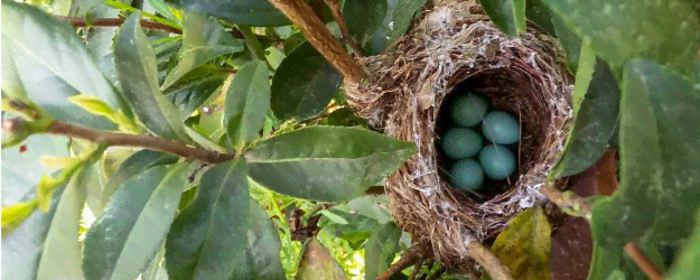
[request] Width of the shaded leaf at pixel (326,162) please. Use m. Use a full sentence.
[reply] Edge to edge, the shaded leaf at pixel (326,162) spans 0.038 metres.
[request] Can you estimate how wide the leaf stem at pixel (119,22) actually is, in m? Use a full sentence.
[reply] The real width of the leaf stem at pixel (119,22) is roughly 0.004 metres.
[request] Judging from the image, how far is the leaf stem at pixel (119,22) from the shaded leaf at pixel (326,162), in m? Use a full sentence.
[reply] The estimated distance from the shaded leaf at pixel (326,162) to the leaf stem at pixel (119,22) is 0.188 metres.
[request] How long would the shaded leaf at pixel (326,162) be if I held it up to a ruler, in m? Use a full sentence.
[reply] The real-world length of the shaded leaf at pixel (326,162) comes to approximately 0.085 metres.
[request] Which is at less depth: the plant stem at pixel (137,141) or the leaf stem at pixel (119,22)? Use a full sentence.
[reply] Of the two, the plant stem at pixel (137,141) and the leaf stem at pixel (119,22), the one nearest the camera is the plant stem.
